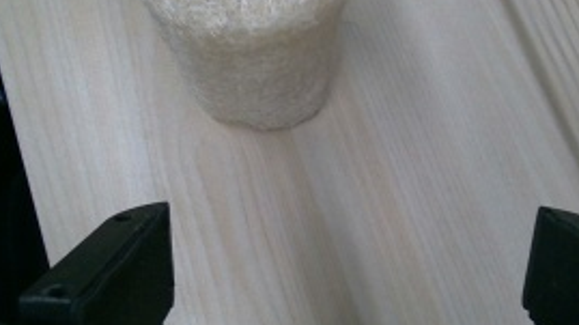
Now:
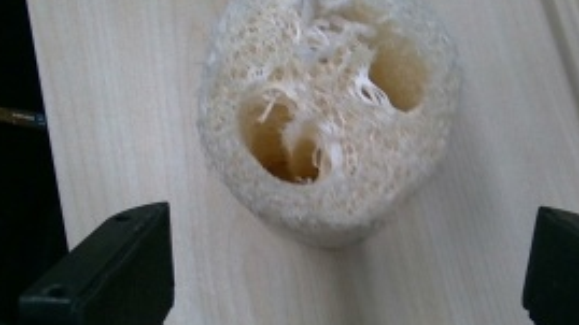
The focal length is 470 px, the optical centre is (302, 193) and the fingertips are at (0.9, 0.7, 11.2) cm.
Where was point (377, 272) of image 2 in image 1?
[330, 164]
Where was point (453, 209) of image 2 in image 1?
[390, 88]
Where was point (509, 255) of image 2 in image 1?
[451, 131]
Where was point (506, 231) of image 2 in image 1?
[446, 109]
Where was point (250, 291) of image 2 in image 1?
[204, 182]
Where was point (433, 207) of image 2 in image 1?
[370, 84]
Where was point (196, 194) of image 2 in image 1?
[148, 112]
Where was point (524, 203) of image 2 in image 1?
[457, 79]
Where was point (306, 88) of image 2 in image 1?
out of view
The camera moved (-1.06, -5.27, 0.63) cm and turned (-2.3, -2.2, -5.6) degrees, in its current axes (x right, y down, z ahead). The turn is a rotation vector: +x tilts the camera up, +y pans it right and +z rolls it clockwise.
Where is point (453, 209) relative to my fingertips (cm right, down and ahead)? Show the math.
Same point in image 1: (390, 88)
Lens distortion: small
With the camera's turn undone = (390, 88) rotated by (2.3, 2.2, 5.6) degrees = (421, 77)
Shift in y = 77 - 209 = -132 px
Pixels from centre = 77 - 193 = -116 px
Depth = (focal length · move down - pixels from centre · move ahead) / shift = (470 · (-5.27) - (-116) · 0.63) / (-132) = (-2476.9 - (-73.08)) / (-132) = -2403.82 / (-132) = 18.2 cm
Right of the camera = (x - centre x) · depth / focal length = (453 - 302) · 18.2 / 470 = 5.8 cm
Down from the camera = (y - centre y) · depth / focal length = (209 - 193) · 18.2 / 470 = 0.6 cm
Offset = (right, down, depth) - fingertips = (5.8, 0.6, 18.2) - (0.9, 0.7, 11.2) = (4.9, -0.1, 7.0) cm
If I closed now, would that point be between the fingertips? no
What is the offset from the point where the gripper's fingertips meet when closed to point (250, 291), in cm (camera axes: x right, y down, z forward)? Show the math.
Same point in image 1: (204, 182)
Lens distortion: small
With the camera's turn undone = (204, 182) rotated by (2.3, 2.2, 5.6) degrees = (225, 155)
Shift in y = 155 - 291 = -136 px
Pixels from centre = 155 - 193 = -38 px
Depth = (focal length · move down - pixels from centre · move ahead) / shift = (470 · (-5.27) - (-38) · 0.63) / (-136) = (-2476.9 - (-23.94)) / (-136) = -2452.96 / (-136) = 18.0 cm
Right of the camera = (x - centre x) · depth / focal length = (250 - 302) · 18.0 / 470 = -2.0 cm
Down from the camera = (y - centre y) · depth / focal length = (291 - 193) · 18.0 / 470 = 3.8 cm
Offset = (right, down, depth) - fingertips = (-2.0, 3.8, 18.0) - (0.9, 0.7, 11.2) = (-2.9, 3.1, 6.8) cm
If I closed now, would that point be between the fingertips? no
